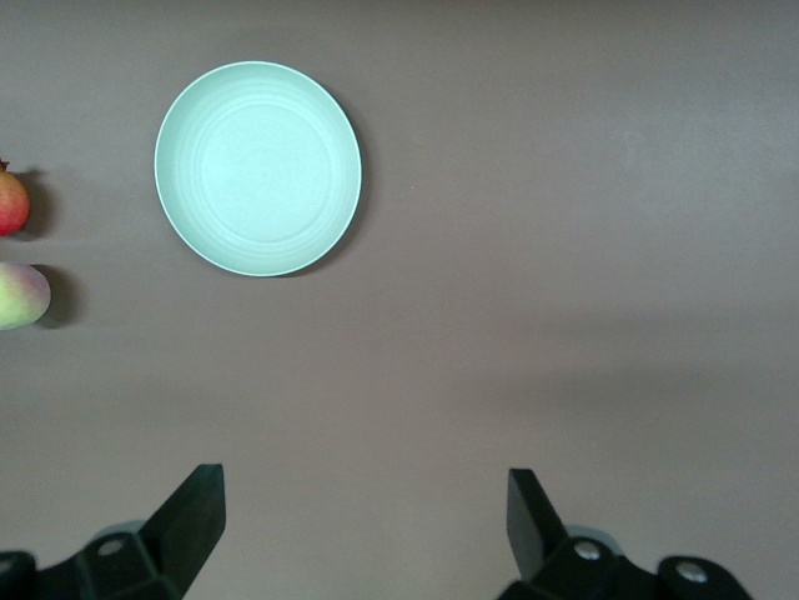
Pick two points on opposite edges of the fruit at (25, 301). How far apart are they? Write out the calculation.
Real size ≈ 6.5 cm
Edges: (25, 265), (25, 324)
Apparent size = 324 - 265 = 59 px
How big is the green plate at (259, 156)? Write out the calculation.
Real size ≈ 22.6 cm
Edges: (257, 61), (257, 275)
Apparent size = 275 - 61 = 214 px
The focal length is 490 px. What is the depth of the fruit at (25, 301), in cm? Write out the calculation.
Distance = focal length × real size / apparent size = 490 × 6.5 / 59 = 54.0 cm
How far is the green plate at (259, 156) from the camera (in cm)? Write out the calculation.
Distance = focal length × real size / apparent size = 490 × 22.6 / 214 = 51.7 cm
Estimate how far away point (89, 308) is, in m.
0.577
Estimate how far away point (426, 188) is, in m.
0.542
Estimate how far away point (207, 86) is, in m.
0.513
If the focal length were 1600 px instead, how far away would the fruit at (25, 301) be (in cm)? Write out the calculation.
Distance = focal length × real size / apparent size = 1600 × 6.5 / 59 = 176.3 cm
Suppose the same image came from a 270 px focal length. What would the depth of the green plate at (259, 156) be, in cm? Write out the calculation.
Distance = focal length × real size / apparent size = 270 × 22.6 / 214 = 28.5 cm
